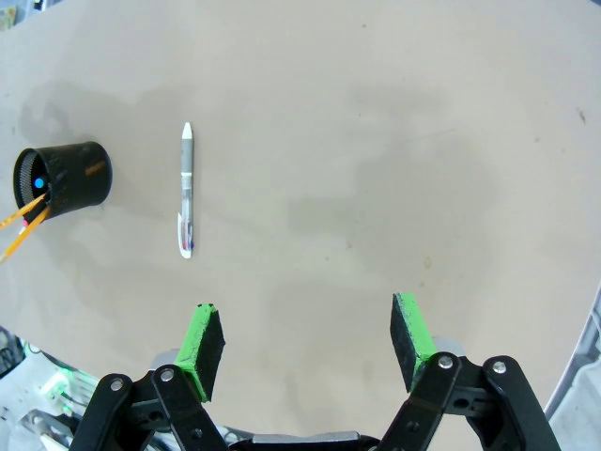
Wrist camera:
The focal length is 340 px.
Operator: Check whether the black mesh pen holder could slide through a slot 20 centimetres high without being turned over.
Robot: yes
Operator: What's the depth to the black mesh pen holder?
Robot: 30.2 centimetres or so.
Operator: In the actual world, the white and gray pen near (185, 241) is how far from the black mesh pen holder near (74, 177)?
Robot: Somewhere around 14.3 centimetres.
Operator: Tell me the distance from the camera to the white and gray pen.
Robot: Around 35.3 centimetres.
